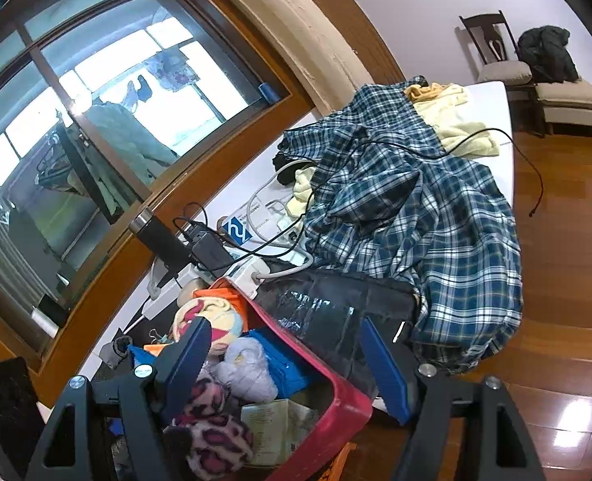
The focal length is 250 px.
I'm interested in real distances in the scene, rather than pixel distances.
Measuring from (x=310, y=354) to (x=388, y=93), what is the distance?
2.471 ft

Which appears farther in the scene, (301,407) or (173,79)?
(173,79)

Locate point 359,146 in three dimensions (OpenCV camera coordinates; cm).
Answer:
(11.2, -16.7, 41.1)

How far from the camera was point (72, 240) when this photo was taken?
74.9 cm

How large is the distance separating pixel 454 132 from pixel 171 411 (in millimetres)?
475

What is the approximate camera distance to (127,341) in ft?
1.52

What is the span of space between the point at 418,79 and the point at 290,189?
0.55 m

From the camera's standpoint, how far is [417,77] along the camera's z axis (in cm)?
60.2

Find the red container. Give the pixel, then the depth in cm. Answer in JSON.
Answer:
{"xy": [343, 408], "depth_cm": 12.0}

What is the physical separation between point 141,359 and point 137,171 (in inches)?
30.63

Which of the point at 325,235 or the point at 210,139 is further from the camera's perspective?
the point at 210,139

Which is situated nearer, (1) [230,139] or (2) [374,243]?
(2) [374,243]

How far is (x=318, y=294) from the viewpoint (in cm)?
27.9

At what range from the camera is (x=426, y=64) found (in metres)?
1.54

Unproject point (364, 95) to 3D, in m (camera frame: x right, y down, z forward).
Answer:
(0.212, -0.444, 0.656)

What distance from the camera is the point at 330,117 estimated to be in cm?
73.8

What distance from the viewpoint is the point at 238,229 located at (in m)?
0.58

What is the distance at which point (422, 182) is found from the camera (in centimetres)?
24.6
